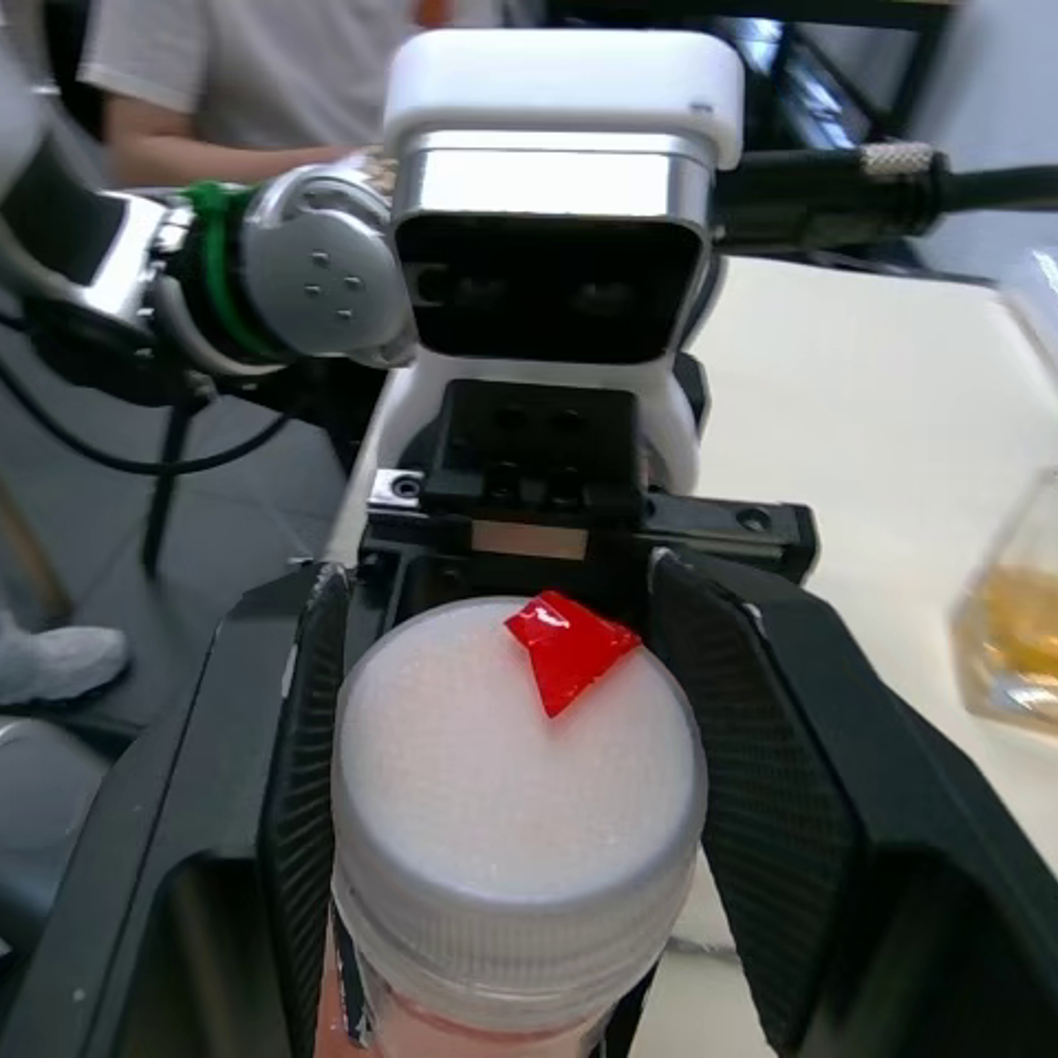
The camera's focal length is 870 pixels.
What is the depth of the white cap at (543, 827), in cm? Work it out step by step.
Real size ≈ 3.4 cm
Edges: (336, 827), (702, 827)
Apparent size = 702 − 336 = 366 px
Distance = focal length × real size ÷ apparent size = 870 × 3.4 ÷ 366 = 8.1 cm
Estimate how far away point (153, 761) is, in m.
0.06
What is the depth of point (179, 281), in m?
0.28
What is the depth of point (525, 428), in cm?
14.1
